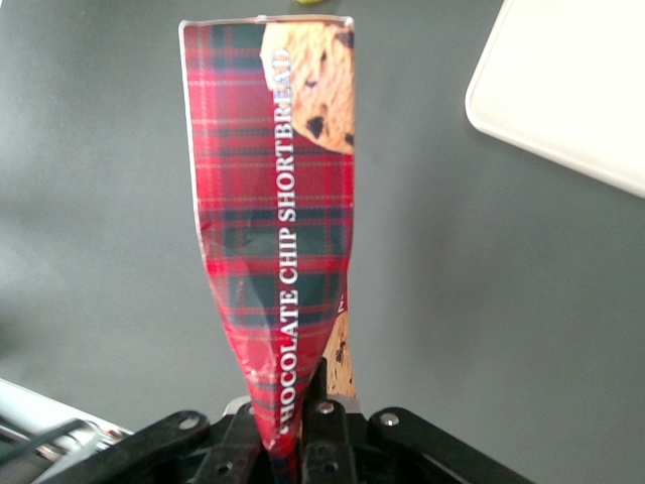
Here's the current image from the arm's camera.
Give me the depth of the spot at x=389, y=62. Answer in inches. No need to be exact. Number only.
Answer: 18
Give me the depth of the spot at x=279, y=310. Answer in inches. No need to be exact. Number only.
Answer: 4
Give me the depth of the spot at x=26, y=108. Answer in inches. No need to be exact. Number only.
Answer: 20
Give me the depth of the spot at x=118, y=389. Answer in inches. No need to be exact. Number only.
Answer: 21
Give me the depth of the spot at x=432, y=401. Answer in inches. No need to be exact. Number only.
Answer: 20
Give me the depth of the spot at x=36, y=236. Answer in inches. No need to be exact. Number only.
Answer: 21
